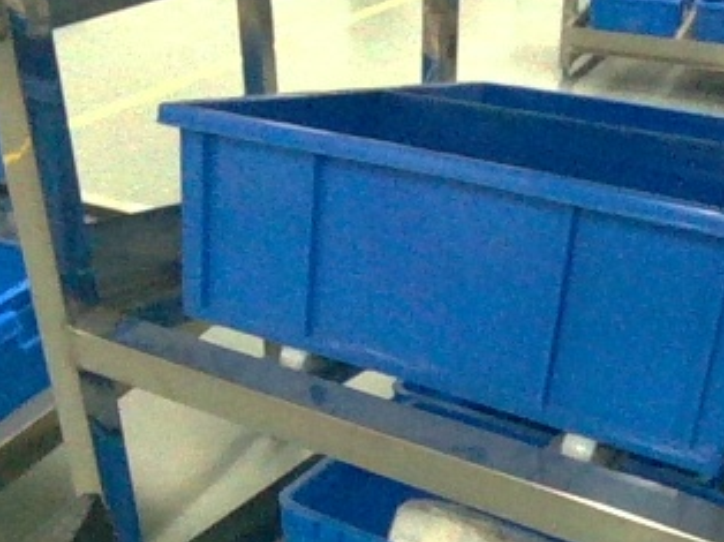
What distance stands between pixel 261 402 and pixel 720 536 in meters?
0.331

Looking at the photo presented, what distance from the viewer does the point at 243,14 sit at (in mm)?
1370

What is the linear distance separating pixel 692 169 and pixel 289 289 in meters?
0.412

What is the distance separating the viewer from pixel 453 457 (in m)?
0.613

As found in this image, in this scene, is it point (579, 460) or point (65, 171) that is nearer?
point (579, 460)

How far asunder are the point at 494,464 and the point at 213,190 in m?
0.304

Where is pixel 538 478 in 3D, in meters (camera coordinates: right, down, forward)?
(0.113, 0.134, 0.590)

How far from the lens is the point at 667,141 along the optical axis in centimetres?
87.8

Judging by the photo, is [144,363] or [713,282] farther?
[144,363]

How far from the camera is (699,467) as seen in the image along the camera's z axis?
587 millimetres

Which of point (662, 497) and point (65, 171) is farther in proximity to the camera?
point (65, 171)

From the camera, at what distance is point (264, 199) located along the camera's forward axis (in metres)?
0.708

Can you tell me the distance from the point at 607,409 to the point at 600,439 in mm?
23

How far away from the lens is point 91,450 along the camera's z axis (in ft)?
2.755

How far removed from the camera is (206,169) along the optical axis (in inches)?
28.70

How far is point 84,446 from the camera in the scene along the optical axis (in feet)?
2.757

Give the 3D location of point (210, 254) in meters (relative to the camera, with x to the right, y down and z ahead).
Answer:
(-0.119, -0.012, 0.752)

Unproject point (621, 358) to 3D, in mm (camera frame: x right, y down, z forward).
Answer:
(168, 57, 594)

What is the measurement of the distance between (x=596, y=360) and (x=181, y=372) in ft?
1.042

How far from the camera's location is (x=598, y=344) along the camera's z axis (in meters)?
0.599

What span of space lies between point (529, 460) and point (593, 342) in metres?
0.089
